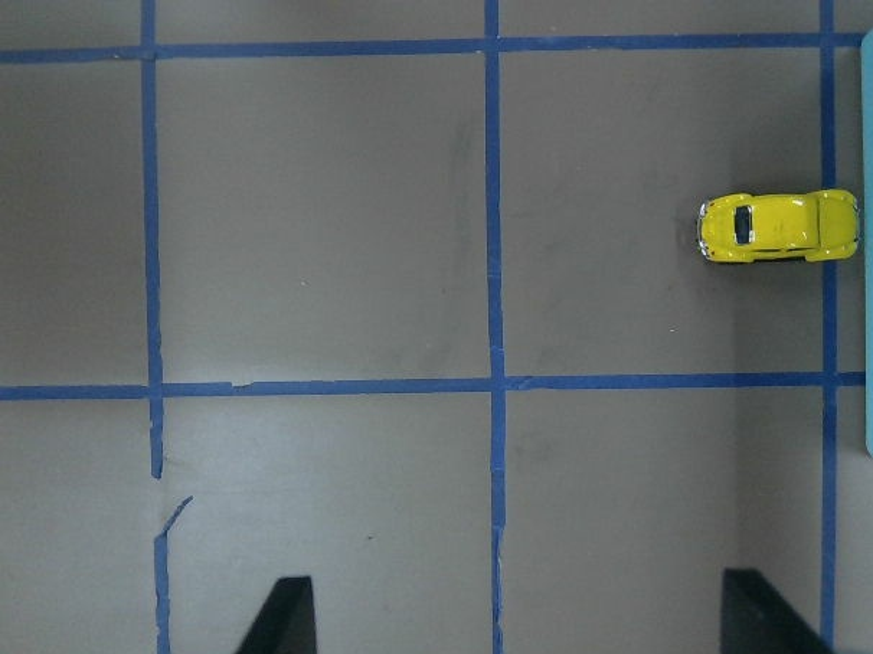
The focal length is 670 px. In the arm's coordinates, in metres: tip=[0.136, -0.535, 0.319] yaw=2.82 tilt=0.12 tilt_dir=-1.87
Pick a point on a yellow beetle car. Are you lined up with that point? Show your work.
Yellow beetle car: at (811, 226)
Where the gripper would land: (484, 436)
Gap right in the picture ≈ 0.215 m
Gap up in the picture ≈ 0.138 m
Picture right, in the arm's axes = (cos(yaw), sin(yaw)) = (cos(2.82), sin(2.82)) = (-0.949, 0.316)
Picture up, in the arm's axes = (-sin(yaw), cos(yaw)) = (-0.316, -0.949)
Move = gap right · picture right + gap up · picture up = 0.215 · (-0.949, 0.316) + 0.138 · (-0.316, -0.949) = (-0.248, -0.063) m
Target = tip + move = (0.136, -0.535) + (-0.248, -0.063) = (-0.112, -0.598) m
Length of the move = √((-0.248)² + (-0.063)²) = 0.256 m
Lined up (within 0.02 m)? 0.256 ≥ 0.02, so no
